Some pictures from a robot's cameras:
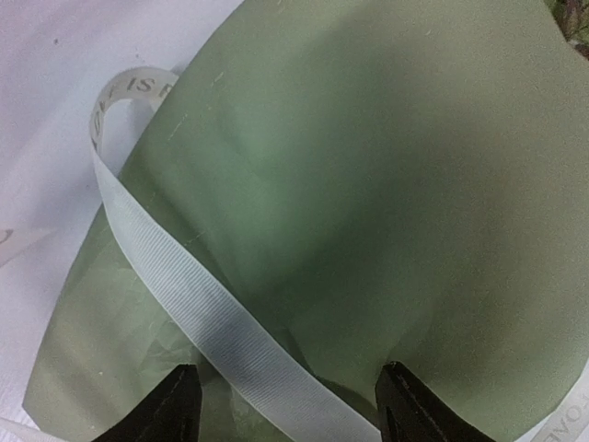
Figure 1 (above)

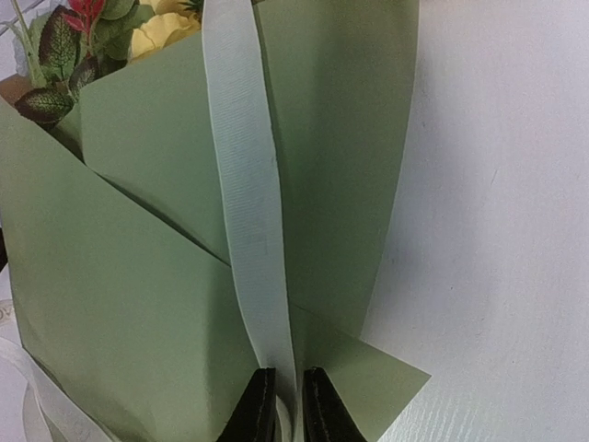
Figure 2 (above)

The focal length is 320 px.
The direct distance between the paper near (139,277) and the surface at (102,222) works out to 2.7 cm.
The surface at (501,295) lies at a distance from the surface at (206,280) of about 11.7 cm.
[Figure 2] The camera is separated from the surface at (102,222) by 10.8 cm.
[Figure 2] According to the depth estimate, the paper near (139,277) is 10.5 cm from the camera.
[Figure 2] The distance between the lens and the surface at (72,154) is 11.4 cm.
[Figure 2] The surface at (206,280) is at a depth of 9.9 cm.
